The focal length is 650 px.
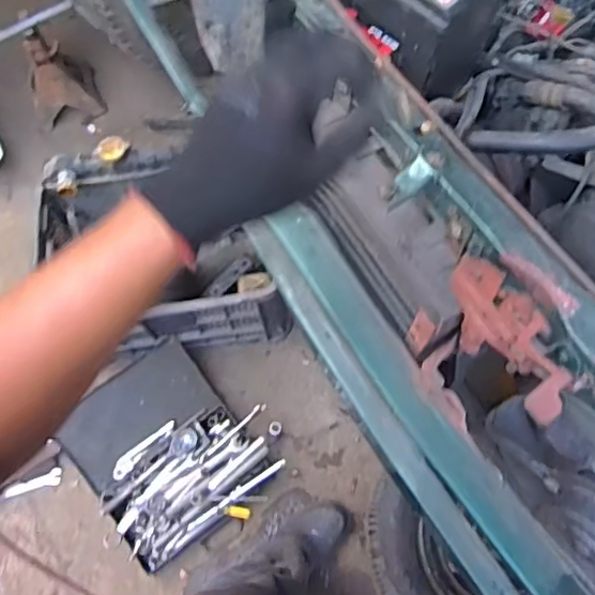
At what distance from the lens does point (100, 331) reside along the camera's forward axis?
1.233ft

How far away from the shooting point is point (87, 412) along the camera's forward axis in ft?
4.927

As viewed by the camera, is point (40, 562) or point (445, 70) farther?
point (40, 562)

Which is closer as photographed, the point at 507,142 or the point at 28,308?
the point at 28,308

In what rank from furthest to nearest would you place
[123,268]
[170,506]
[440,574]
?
[170,506] > [440,574] > [123,268]

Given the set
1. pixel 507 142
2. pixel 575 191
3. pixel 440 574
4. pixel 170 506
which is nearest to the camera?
pixel 507 142

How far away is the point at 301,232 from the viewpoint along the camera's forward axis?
0.707 metres

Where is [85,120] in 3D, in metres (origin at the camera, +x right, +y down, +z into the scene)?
(-0.645, -0.540, 1.973)

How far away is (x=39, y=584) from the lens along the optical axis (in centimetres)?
146.5

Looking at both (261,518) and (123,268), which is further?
(261,518)

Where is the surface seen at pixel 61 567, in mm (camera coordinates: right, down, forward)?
(-526, 602, 1478)

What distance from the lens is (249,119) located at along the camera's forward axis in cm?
35.9

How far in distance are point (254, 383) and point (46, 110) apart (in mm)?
1057

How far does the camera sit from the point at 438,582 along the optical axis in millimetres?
1269

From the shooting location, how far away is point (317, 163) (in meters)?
0.376

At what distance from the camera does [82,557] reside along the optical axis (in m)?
1.479

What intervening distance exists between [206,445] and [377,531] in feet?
1.406

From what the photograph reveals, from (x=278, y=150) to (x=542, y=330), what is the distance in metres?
0.264

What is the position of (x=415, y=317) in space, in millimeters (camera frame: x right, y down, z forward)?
(116, 19, 630)

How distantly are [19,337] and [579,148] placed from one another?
0.576 m

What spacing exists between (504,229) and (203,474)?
1079 millimetres

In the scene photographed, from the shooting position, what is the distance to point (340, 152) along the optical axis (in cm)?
38.4

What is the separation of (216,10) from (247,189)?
65.5 centimetres
